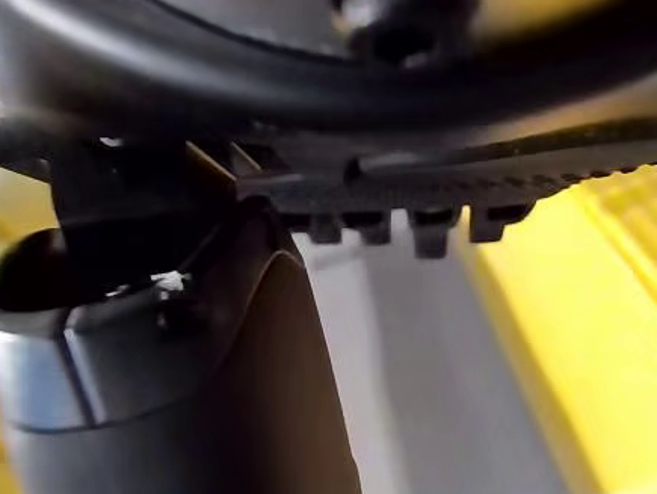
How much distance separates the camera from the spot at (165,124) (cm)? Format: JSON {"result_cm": 6.3}
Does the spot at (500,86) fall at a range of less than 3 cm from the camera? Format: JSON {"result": false}
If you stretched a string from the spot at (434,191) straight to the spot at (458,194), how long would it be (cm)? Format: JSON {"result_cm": 0.4}
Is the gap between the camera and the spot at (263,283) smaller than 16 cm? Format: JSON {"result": true}
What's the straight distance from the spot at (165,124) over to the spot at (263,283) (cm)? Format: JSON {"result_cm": 2.6}
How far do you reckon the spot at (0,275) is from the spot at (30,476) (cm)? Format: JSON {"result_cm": 3.0}
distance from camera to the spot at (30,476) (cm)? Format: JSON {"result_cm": 6.1}
